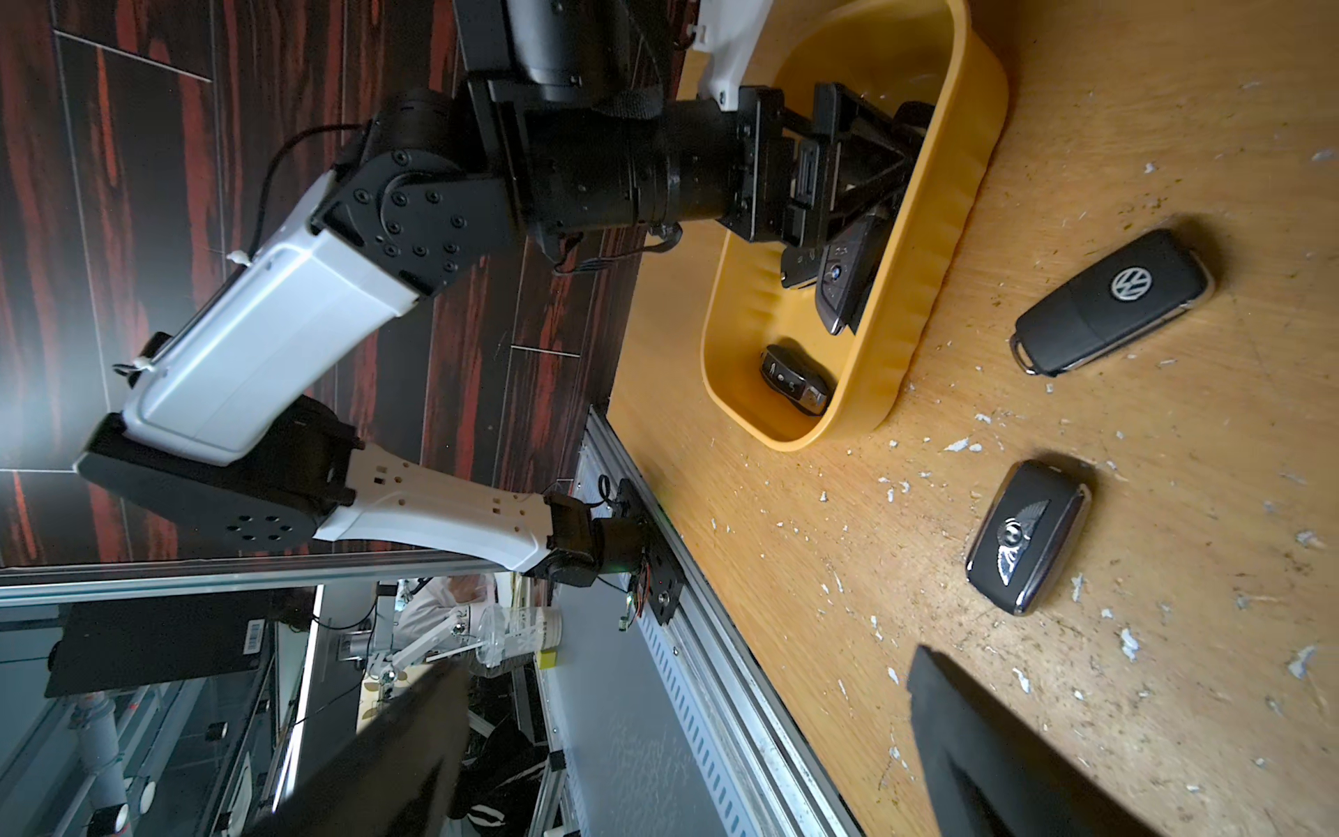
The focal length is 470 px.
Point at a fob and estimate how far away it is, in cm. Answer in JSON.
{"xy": [1151, 280], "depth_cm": 18.6}
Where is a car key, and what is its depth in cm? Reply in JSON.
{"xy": [792, 376], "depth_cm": 35.8}
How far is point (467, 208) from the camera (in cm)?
21.5
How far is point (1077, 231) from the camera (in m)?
0.223
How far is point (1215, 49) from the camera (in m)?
0.186
